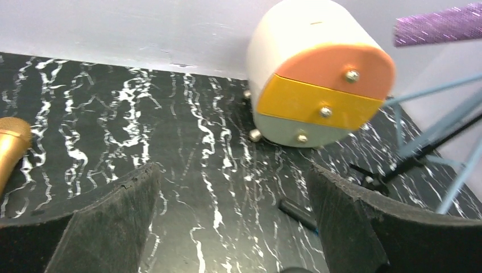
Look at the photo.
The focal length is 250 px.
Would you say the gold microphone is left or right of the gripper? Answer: Hmm, left.
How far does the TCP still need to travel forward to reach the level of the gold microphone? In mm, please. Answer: Roughly 132 mm ahead of the tips.
